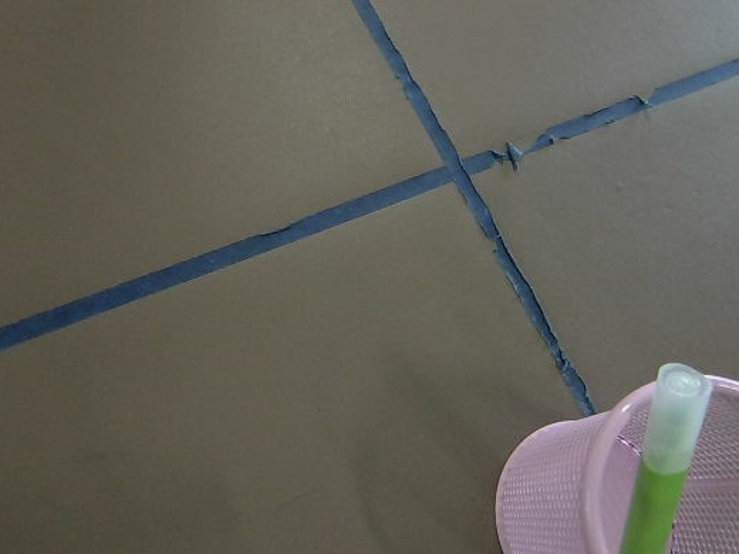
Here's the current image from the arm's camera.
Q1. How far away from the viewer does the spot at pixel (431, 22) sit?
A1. 0.379 m.

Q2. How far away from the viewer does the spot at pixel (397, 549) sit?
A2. 0.283 m.

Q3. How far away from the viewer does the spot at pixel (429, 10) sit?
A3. 0.382 m.

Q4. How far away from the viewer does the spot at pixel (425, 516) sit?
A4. 0.288 m.

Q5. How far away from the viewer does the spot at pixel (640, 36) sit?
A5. 0.398 m.

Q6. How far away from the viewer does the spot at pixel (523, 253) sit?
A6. 0.337 m.

